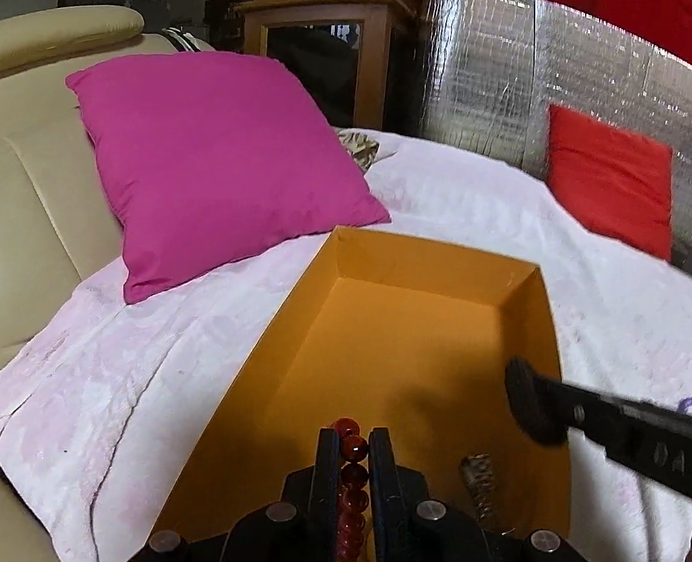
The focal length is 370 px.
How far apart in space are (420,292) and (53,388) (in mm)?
376

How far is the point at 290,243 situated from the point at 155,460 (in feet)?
1.022

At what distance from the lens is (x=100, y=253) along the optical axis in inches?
15.14

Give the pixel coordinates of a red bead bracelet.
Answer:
(353, 473)

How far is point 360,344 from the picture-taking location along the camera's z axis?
1.004ft

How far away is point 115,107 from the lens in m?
0.359

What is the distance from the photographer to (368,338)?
0.312 m

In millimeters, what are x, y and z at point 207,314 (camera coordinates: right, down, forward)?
(-134, 29, 343)

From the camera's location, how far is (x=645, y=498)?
17.7cm

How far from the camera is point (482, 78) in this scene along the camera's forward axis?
3.034 feet

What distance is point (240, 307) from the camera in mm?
355

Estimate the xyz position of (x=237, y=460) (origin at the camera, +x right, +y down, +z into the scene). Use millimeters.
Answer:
(-69, 111, 208)

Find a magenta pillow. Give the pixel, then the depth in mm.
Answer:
(221,164), 405 mm

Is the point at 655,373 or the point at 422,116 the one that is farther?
the point at 422,116

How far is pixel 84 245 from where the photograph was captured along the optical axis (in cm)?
36.7

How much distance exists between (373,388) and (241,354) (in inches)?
4.58

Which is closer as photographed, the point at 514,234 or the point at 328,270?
the point at 328,270

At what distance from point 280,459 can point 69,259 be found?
1.123ft

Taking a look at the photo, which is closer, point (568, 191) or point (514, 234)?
point (514, 234)

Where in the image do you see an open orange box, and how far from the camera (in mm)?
(426, 340), 312 mm
